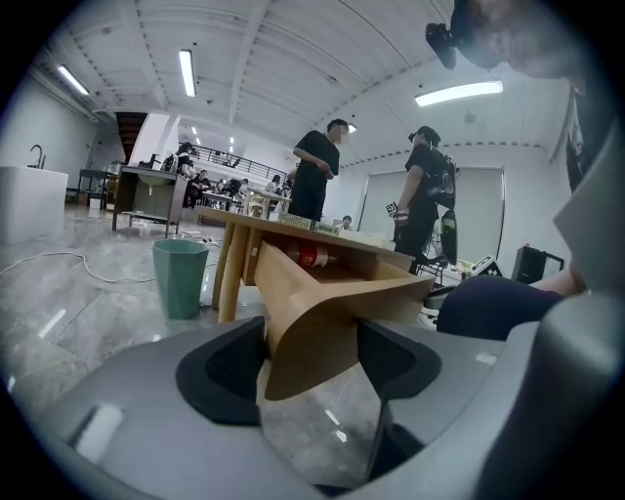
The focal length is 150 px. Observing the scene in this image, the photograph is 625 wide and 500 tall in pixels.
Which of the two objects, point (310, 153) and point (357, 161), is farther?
point (357, 161)

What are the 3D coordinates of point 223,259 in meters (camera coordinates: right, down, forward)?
(-0.369, 0.048, 0.554)

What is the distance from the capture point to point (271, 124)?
10.210ft

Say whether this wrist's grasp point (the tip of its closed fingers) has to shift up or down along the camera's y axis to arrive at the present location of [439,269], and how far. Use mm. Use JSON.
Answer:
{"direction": "down", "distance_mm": 284}

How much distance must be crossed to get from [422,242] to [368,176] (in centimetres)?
407.0

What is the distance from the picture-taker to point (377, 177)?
3.999 metres

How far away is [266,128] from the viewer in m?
3.326

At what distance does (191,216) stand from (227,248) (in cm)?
384.0

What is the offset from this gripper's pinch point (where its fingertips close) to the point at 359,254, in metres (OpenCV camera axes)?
(0.146, -0.031, 0.356)

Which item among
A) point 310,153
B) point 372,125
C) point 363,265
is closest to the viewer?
point 363,265

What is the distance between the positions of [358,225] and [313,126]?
9.933 ft

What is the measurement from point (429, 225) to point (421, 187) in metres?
0.279

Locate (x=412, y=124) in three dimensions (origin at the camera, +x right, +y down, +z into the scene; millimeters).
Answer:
(1938, -2389, 2014)

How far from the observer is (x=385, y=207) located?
377.8cm

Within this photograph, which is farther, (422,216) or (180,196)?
(180,196)

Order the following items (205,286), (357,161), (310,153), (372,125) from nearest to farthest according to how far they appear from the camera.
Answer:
(205,286), (310,153), (372,125), (357,161)

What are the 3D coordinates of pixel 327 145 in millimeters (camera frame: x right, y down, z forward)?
(164, -1107, 1394)

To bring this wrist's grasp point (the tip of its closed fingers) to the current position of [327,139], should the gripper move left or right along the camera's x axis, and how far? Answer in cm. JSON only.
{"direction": "right", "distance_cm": 16.1}

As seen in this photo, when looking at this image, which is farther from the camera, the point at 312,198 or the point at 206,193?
the point at 206,193

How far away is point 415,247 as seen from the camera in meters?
0.948

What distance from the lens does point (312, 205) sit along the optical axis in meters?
1.459

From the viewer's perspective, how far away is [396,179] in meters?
3.485

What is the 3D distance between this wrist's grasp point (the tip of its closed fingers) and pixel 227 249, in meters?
0.568

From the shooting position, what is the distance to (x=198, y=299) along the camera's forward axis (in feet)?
1.740

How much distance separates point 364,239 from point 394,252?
0.732 ft

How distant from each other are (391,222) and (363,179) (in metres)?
1.677

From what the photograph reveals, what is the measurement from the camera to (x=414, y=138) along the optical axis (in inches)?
37.41
